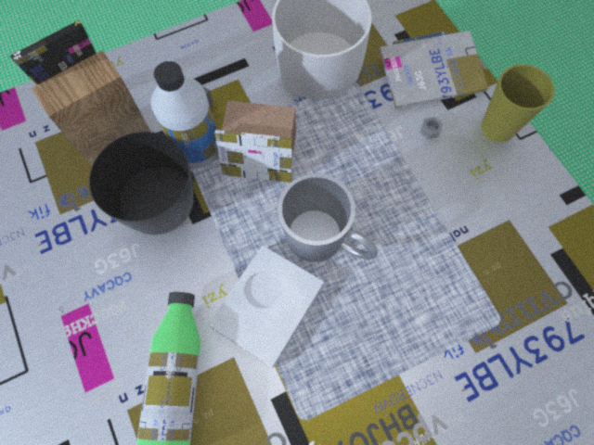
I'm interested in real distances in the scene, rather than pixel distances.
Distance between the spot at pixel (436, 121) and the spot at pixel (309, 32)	9.2 inches
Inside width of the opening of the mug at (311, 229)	3.0 inches
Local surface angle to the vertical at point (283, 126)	90 degrees
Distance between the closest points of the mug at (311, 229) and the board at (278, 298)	0.5 inches
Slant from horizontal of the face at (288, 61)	89 degrees
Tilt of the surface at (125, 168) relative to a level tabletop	80 degrees
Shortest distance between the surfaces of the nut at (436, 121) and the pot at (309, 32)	4.4 inches
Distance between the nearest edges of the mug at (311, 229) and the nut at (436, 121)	6.8 inches
